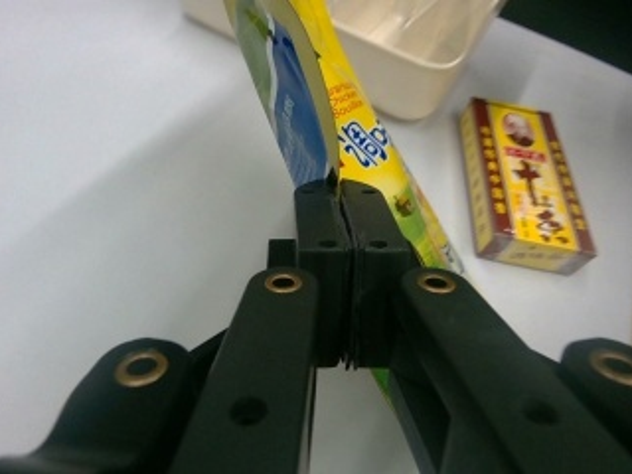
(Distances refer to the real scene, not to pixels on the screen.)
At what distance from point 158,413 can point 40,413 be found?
0.487 ft

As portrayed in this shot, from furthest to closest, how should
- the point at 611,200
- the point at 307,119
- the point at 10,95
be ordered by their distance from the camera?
1. the point at 611,200
2. the point at 10,95
3. the point at 307,119

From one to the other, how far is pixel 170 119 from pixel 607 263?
285 millimetres

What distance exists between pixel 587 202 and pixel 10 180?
35.4 cm

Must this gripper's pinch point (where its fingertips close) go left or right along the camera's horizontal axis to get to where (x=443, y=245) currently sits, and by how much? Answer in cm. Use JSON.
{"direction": "right", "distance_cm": 4.2}

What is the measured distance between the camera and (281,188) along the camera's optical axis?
253mm

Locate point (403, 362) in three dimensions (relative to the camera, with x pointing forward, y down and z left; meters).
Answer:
(0.083, 0.024, -0.017)

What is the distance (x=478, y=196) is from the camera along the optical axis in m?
0.258

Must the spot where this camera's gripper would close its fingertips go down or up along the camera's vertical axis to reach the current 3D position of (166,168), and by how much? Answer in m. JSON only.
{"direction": "up", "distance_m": 0.035}

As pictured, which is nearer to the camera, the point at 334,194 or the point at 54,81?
the point at 334,194

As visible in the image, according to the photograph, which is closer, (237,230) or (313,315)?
(313,315)

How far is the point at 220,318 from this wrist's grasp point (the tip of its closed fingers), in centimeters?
11.1

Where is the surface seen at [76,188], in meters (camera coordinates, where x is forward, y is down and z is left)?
(0.226, -0.026, 0.129)

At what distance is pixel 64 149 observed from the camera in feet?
0.787

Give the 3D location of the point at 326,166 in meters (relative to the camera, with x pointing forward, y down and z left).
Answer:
(0.132, -0.022, -0.003)

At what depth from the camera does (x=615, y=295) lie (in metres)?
0.252

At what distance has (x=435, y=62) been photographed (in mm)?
339

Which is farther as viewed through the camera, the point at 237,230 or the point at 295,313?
the point at 237,230

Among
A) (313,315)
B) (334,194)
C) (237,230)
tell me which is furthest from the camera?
(237,230)

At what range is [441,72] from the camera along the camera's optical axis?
0.862 ft

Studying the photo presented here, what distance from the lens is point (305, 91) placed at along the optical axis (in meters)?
0.133

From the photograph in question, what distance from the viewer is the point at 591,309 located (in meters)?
0.242

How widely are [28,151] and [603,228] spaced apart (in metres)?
0.355

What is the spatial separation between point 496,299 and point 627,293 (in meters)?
0.087

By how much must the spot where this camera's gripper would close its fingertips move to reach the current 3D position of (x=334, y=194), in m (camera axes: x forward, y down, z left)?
(0.009, -0.007, -0.003)

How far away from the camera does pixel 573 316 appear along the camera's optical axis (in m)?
0.237

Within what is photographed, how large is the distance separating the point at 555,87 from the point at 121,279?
0.378m
